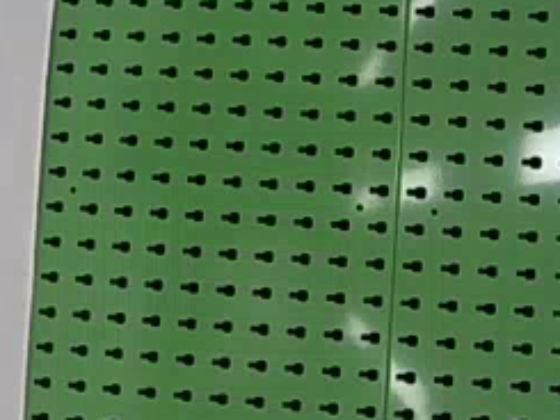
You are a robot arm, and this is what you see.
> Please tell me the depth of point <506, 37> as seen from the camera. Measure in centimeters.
About 71.4 cm from the camera.
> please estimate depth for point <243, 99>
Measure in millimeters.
686 mm.
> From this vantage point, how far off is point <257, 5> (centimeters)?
69.0 cm.
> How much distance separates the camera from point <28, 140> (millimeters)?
I'd say 622 mm.
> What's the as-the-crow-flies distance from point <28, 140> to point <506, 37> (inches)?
My estimate is 26.0 in.
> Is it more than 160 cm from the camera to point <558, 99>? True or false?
false
